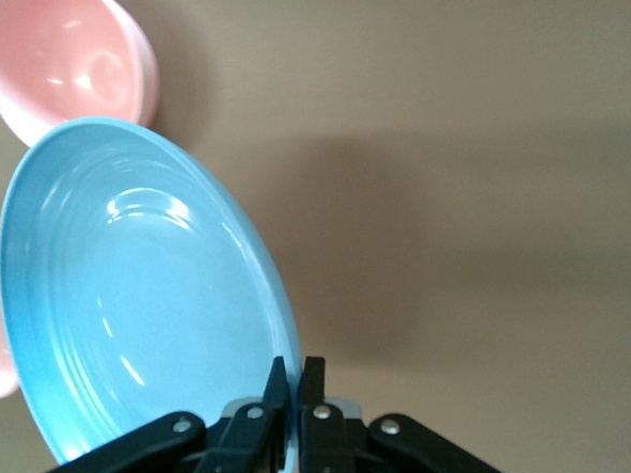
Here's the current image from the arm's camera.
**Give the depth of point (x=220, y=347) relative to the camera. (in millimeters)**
180 millimeters

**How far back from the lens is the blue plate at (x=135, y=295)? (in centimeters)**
19.2 centimeters

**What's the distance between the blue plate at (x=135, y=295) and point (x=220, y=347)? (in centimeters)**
4.8 centimeters

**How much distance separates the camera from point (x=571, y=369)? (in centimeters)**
33.6 centimeters

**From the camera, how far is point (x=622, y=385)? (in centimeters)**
33.0 centimeters

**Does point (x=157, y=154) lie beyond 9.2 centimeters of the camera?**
yes

